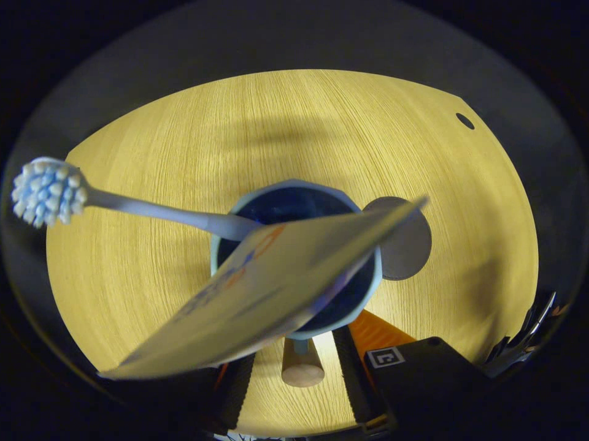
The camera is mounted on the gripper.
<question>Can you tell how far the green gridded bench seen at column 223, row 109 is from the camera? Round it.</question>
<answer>No green gridded bench in view, so I can't say.</answer>
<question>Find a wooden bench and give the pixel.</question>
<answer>column 148, row 154</answer>
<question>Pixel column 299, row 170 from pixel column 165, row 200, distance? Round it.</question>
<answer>~18cm</answer>
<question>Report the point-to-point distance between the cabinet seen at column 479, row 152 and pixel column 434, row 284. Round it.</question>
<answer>I can't answer that: there isn't a cabinet in the photo.</answer>
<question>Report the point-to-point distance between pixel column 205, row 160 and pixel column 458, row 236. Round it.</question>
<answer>~39cm</answer>
